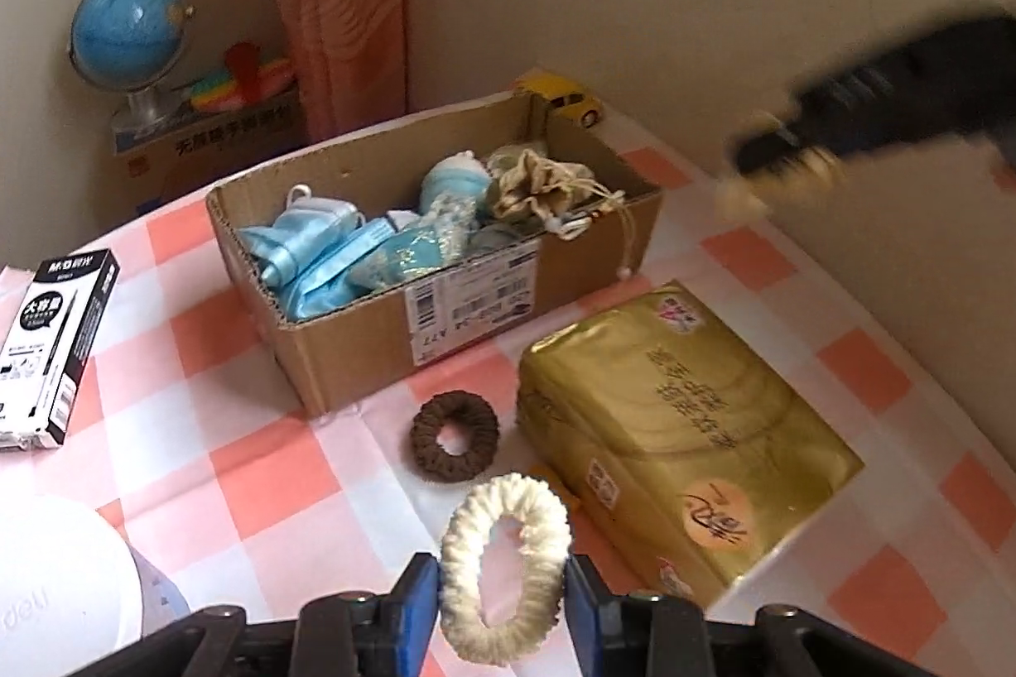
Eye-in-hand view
How wide is the brown scrunchie at 466,409 where the fingers would close on it in cm? Answer: Side to side, the width of the brown scrunchie at 466,409 is about 4.2 centimetres.
Depth check: which is nearer the camera, the gold tissue pack or the cream scrunchie at 526,499? Answer: Comparing how far the gold tissue pack and the cream scrunchie at 526,499 are from the camera, the nearer is the cream scrunchie.
